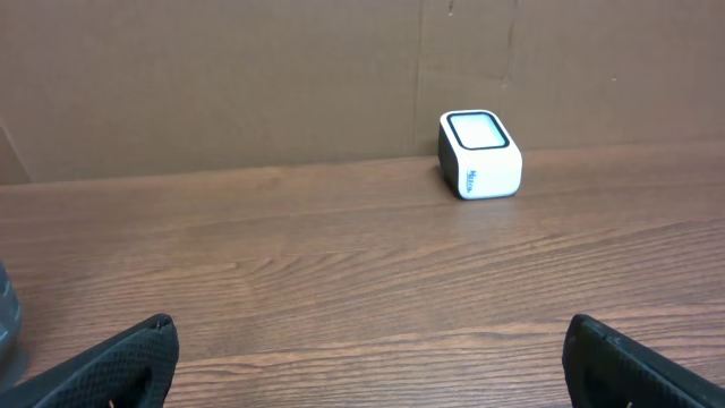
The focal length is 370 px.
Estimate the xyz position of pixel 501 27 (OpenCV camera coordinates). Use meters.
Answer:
(0.210, -0.271, 0.558)

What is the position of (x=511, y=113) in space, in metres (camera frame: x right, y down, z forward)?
(0.253, -0.156, 0.629)

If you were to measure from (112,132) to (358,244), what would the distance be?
1.494 feet

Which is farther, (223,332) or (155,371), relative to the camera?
(223,332)

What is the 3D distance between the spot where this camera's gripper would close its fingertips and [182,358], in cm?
25.9

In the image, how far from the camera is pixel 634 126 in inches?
26.15

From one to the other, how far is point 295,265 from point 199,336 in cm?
11.3

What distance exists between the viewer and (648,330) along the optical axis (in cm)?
30.6

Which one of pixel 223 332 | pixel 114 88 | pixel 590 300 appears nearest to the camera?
pixel 223 332

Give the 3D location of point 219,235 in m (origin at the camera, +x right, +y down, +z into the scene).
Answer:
(-0.175, 0.036, 0.444)

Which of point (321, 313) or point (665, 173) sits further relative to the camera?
point (665, 173)

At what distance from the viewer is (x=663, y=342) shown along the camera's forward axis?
11.62 inches

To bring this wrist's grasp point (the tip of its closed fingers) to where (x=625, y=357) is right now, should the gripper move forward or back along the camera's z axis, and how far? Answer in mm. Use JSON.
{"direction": "back", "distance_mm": 25}

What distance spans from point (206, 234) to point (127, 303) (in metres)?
0.12

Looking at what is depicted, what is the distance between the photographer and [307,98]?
0.58 m

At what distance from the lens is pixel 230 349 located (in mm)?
298

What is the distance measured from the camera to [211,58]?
1.781ft

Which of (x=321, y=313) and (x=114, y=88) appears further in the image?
(x=114, y=88)

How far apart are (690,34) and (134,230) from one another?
2.902 feet

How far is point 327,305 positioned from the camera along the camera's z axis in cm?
33.9

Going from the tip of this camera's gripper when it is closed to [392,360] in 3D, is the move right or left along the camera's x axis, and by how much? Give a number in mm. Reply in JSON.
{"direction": "right", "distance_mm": 23}

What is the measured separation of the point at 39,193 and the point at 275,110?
1.237 ft

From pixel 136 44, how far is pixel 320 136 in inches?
11.59

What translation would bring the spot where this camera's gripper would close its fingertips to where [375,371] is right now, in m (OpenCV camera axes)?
(0.010, 0.092, 0.184)

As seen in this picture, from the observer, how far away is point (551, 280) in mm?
362

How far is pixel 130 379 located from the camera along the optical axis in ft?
0.26

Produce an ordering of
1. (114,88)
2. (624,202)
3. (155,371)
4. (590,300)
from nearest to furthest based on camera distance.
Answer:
1. (155,371)
2. (590,300)
3. (624,202)
4. (114,88)
